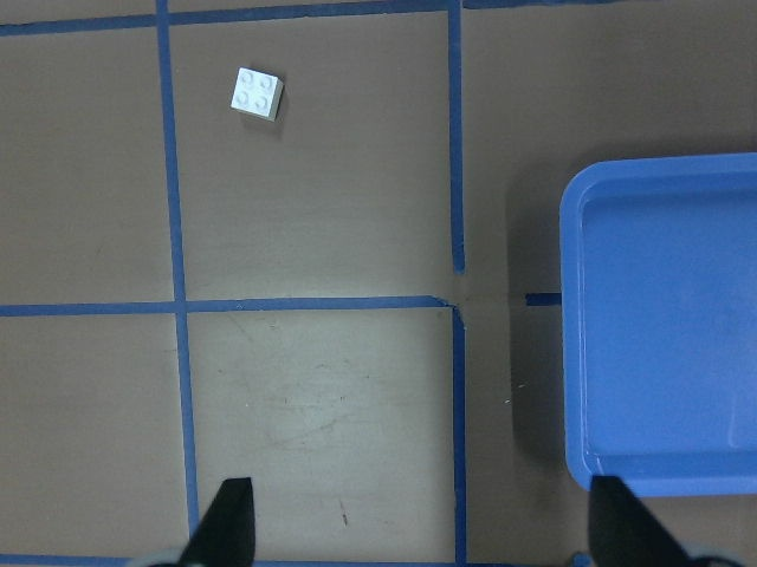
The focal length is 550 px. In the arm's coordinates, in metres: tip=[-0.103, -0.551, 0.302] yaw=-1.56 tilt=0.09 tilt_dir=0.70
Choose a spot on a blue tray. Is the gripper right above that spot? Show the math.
Blue tray: at (658, 233)
Spot straight below the gripper: (420, 336)
Gap right in the image ~ 0.194 m
Gap up in the image ~ 0.083 m
Image right, in the arm's axes = (cos(yaw), sin(yaw)) = (cos(-1.56), sin(-1.56)) = (0.011, -1.000)
Image up, in the arm's axes = (-sin(yaw), cos(yaw)) = (1.000, 0.011)
Move = gap right * image right + gap up * image up = 0.194 * (0.011, -1.000) + 0.083 * (1.000, 0.011) = (0.085, -0.193) m
Target = tip + move = (-0.103, -0.551) + (0.085, -0.193) = (-0.018, -0.744) m
Distance to move = sqrt(0.085**2 + (-0.193)**2) = 0.211 m
Lined up (within 0.02 m)? 0.211 >= 0.02, so no
